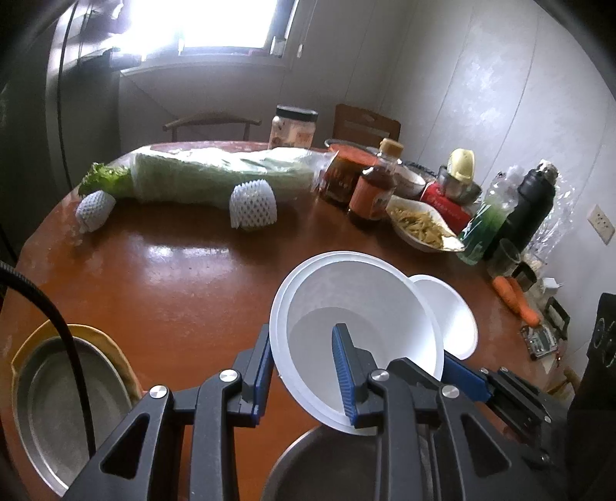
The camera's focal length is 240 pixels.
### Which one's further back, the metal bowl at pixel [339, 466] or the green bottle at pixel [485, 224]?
the green bottle

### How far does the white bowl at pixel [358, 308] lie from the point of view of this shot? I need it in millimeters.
171 mm

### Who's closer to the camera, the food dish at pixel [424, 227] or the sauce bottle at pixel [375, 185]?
the sauce bottle

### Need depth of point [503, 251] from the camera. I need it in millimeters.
359 mm

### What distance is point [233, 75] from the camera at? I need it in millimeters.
857 mm

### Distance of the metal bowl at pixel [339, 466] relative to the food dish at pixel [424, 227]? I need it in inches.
16.0 in

